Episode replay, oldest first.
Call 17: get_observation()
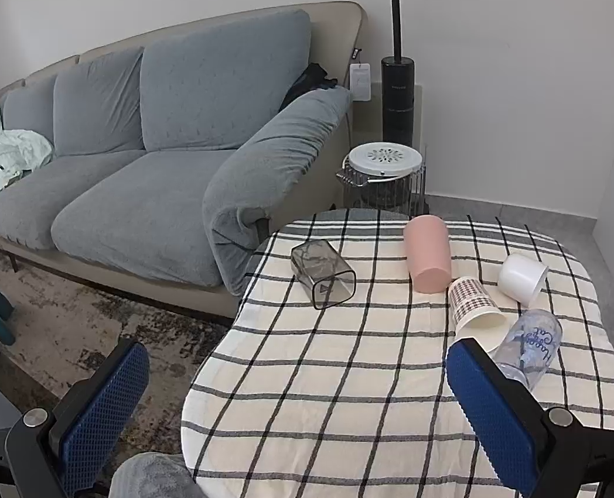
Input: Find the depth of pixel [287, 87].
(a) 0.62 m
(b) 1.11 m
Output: b
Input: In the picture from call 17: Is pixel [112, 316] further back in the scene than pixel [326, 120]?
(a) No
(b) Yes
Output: b
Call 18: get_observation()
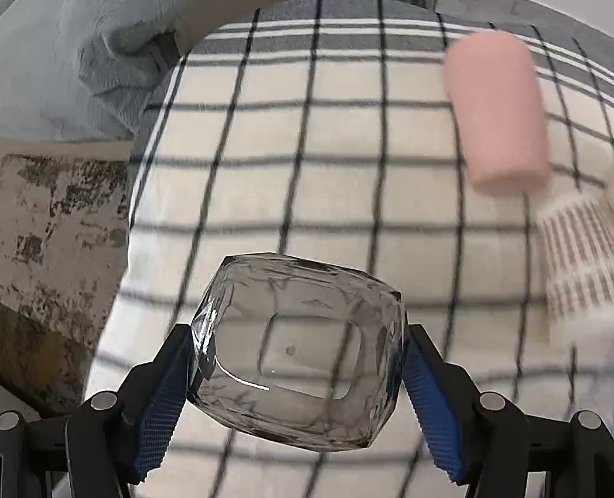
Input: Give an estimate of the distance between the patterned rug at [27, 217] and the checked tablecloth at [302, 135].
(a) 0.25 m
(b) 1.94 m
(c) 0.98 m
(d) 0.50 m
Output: c
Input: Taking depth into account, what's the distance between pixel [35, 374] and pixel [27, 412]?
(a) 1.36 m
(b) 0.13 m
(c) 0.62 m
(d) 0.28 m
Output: d
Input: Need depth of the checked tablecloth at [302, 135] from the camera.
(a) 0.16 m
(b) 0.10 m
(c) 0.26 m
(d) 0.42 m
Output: c
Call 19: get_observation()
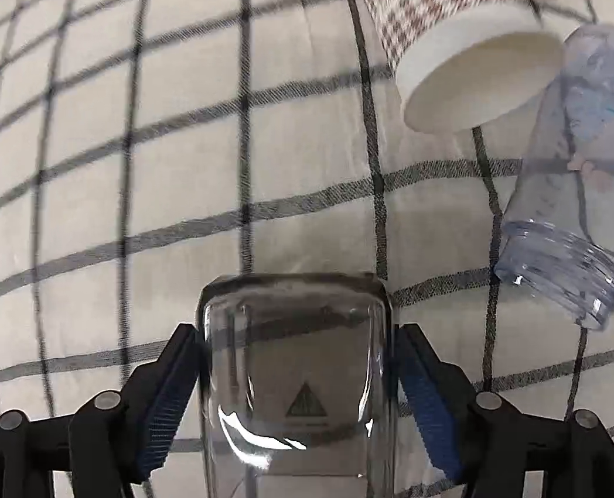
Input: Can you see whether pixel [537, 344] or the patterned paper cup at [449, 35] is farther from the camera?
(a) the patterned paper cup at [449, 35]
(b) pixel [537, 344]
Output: b
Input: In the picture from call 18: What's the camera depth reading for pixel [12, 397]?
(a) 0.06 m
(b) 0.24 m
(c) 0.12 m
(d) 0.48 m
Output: d
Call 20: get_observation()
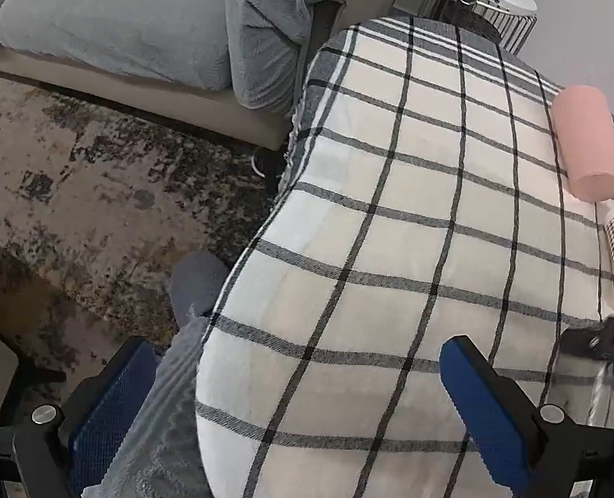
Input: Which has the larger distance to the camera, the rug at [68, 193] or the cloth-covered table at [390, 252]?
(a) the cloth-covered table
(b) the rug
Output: b
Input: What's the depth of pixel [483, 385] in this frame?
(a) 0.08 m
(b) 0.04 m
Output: a
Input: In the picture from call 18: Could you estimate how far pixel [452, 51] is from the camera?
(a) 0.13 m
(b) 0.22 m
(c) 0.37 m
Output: b
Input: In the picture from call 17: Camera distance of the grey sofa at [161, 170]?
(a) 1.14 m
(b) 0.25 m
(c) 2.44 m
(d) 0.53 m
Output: a
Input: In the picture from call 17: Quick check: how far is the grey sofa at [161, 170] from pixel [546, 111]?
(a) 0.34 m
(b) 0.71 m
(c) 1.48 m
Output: c
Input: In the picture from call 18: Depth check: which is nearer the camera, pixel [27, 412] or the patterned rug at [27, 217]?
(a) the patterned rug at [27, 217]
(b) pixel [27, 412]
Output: b
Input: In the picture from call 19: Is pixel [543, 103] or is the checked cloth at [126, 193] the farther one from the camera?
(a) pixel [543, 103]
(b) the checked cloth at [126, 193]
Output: b
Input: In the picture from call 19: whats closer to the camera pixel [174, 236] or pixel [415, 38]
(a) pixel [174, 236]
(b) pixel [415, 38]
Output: b
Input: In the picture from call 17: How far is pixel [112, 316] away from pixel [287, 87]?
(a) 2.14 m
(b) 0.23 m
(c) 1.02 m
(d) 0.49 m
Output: c
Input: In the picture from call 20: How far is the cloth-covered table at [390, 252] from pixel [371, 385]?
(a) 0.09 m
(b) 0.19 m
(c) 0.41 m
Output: a
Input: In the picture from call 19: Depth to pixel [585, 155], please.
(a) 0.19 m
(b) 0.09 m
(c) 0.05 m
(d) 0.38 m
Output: b
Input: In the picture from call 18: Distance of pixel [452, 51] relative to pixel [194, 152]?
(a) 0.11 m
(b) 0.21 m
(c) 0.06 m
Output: b
